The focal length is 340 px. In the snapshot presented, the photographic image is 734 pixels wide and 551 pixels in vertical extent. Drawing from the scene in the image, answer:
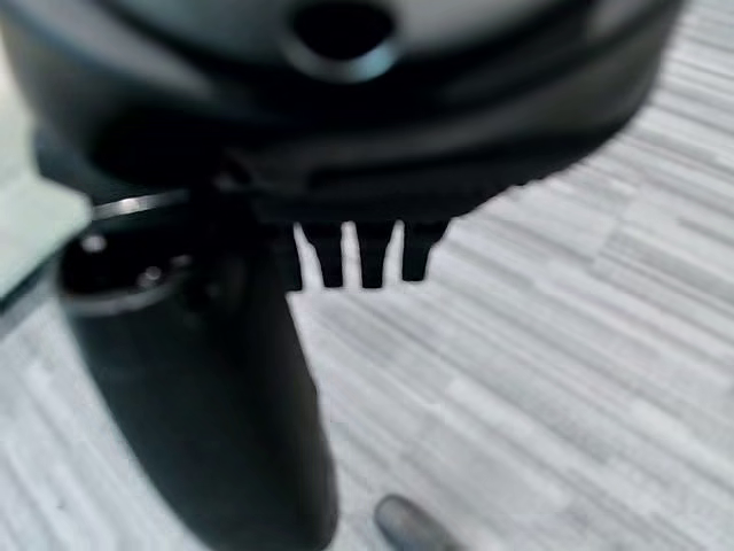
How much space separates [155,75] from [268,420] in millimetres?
74

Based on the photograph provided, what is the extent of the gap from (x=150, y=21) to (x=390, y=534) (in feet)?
2.182

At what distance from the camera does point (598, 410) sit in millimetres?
581

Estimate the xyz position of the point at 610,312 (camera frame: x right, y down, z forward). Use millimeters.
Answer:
(457, 48, 647)

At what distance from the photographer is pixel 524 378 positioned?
24.44 inches

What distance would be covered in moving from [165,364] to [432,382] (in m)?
0.625

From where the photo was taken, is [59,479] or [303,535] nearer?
[303,535]

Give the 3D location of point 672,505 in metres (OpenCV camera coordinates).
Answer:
(0.461, 0.329, 0.513)

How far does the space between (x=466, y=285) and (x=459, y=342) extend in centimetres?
12.6

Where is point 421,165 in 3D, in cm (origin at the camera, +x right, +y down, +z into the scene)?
(1.0, -2.2, 6.3)

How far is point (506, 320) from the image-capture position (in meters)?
0.673

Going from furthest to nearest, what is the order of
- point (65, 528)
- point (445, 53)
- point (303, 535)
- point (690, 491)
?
point (65, 528)
point (690, 491)
point (303, 535)
point (445, 53)

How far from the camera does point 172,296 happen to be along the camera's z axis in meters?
0.065

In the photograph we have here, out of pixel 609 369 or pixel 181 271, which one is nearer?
pixel 181 271

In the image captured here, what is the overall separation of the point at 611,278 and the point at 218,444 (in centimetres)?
78.7

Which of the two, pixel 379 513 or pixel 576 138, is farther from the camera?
pixel 379 513

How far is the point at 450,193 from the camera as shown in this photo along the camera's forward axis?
2.75 inches

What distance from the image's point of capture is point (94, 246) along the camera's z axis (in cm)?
7.7

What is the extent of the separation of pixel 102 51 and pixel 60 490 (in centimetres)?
94.9

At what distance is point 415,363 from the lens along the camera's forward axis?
2.194 ft

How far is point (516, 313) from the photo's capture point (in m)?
0.675

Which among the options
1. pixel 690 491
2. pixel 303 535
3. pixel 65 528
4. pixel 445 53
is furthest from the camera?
pixel 65 528

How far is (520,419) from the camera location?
59.4 centimetres
